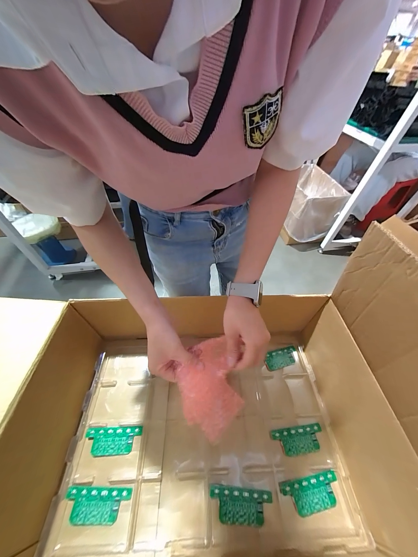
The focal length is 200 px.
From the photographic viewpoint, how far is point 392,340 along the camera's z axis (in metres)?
0.341

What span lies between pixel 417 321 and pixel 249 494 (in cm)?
48.9

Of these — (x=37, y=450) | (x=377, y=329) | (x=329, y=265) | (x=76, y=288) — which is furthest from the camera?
(x=329, y=265)

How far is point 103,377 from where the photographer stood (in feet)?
1.933

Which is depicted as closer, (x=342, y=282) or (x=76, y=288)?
(x=342, y=282)

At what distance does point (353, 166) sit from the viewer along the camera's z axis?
1.622m

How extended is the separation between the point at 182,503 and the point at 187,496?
0.044 feet

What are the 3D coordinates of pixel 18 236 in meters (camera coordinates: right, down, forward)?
(-1.001, -0.222, 1.030)

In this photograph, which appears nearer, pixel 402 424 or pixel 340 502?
pixel 402 424

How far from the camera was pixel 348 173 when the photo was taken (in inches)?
65.11

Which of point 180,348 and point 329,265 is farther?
point 329,265

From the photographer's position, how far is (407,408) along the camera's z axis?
326 millimetres

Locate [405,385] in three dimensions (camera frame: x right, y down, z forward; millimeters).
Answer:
(329, 179, 329)

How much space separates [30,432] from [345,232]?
205.2 cm

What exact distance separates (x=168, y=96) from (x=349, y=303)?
498 millimetres

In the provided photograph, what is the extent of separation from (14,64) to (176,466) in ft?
2.221

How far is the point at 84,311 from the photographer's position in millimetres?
539

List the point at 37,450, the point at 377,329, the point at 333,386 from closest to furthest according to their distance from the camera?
the point at 377,329 < the point at 37,450 < the point at 333,386

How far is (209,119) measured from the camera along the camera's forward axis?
0.178m

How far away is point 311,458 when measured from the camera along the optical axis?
0.477m

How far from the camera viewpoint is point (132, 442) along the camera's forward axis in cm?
49.1

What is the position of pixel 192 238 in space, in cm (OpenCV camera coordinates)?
(-3.6, -8.6, 42.8)

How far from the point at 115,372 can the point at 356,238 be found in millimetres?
1882
